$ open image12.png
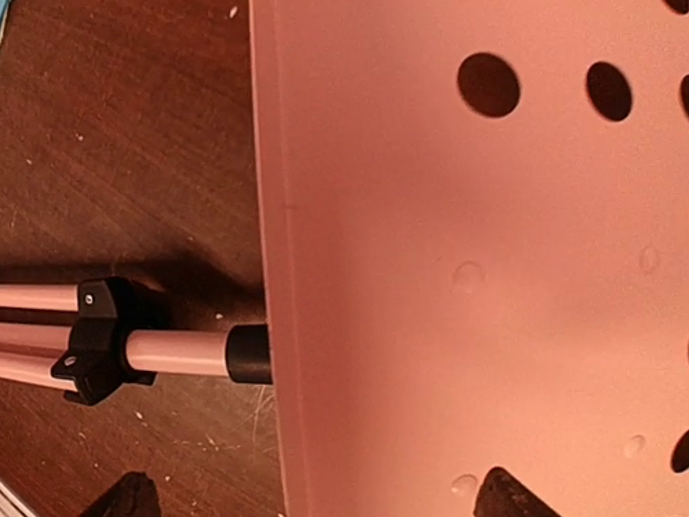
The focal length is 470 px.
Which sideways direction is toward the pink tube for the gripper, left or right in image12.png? left
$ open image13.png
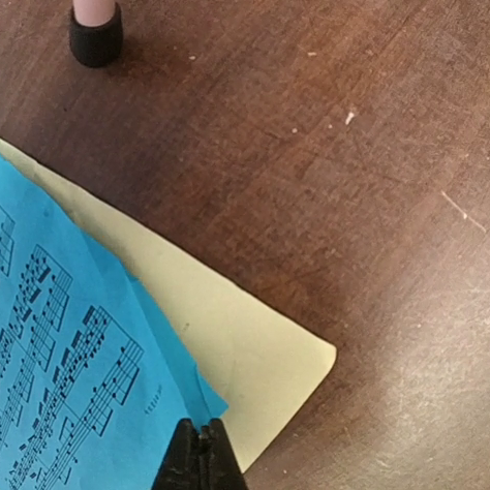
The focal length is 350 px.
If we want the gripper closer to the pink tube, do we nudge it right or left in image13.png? left
